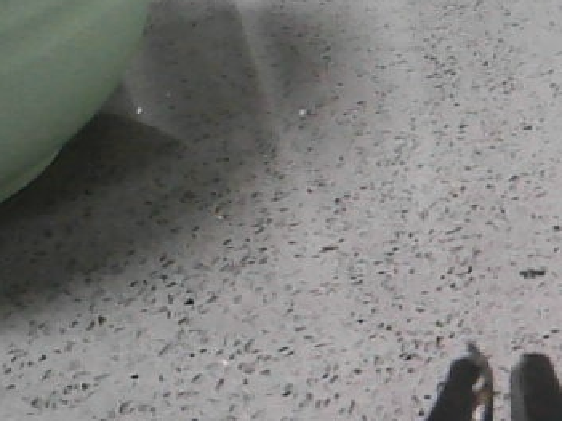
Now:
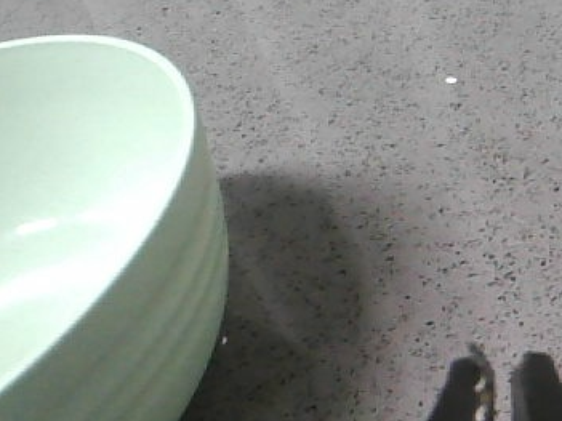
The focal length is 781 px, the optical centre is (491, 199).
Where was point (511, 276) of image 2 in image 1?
[451, 71]
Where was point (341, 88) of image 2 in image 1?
out of view
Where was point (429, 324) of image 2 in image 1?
[360, 102]
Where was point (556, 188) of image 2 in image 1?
[506, 12]
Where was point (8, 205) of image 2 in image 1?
out of view
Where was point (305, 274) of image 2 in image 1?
[235, 66]
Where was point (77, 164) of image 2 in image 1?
out of view
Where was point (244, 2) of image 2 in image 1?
out of view
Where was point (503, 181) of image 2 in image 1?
[453, 7]
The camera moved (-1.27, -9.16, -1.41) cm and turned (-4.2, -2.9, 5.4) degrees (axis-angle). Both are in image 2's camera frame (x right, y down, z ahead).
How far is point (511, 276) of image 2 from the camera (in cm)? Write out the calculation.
In image 1: (451, 71)
Lens distortion: small
Corrected for the turn = (451, 71) rotated by (4.2, 2.9, -5.4) degrees = (475, 14)
Shift in y = 14 - 276 = -262 px
Pixels from centre = 14 - 199 = -185 px
Depth = (focal length * move down - pixels from centre * move ahead) / shift = (781 * (-9.16) - (-185) * (-1.41)) / (-262) = (-7153.96 - 260.85) / (-262) = -7414.81 / (-262) = 28.3 cm
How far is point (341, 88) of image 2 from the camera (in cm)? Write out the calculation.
In image 1: out of view, so can't triangulate
Depth by eye ~ 40.3 cm
